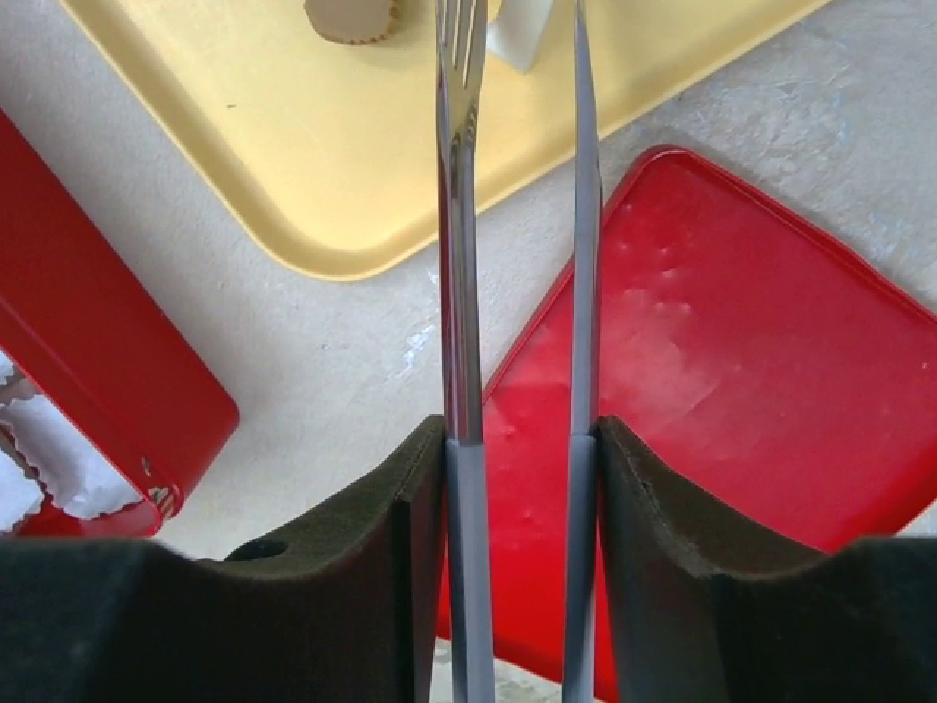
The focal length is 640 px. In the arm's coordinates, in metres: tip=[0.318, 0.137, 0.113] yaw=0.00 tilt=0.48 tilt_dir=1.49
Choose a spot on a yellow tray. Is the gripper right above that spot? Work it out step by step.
Yellow tray: pixel (292, 113)
Where the gripper would land: (514, 293)
Offset right in the image ≈ -0.073 m
Offset up in the image ≈ 0.065 m
Image right, in the arm's axes = (cos(yaw), sin(yaw)) = (cos(0.00), sin(0.00)) = (1.000, 0.000)
Image up, in the arm's axes = (-sin(yaw), cos(yaw)) = (0.000, 1.000)
Move = offset right * image right + offset up * image up = -0.073 * (1.000, 0.000) + 0.065 * (0.000, 1.000) = (-0.073, 0.065) m
Goal = tip + move = (0.318, 0.137) + (-0.073, 0.065) = (0.245, 0.202) m
Length of the move = sqrt((-0.073)^2 + 0.065^2) = 0.098 m
Lined up (within 0.02 m)? 0.098 >= 0.02, so no
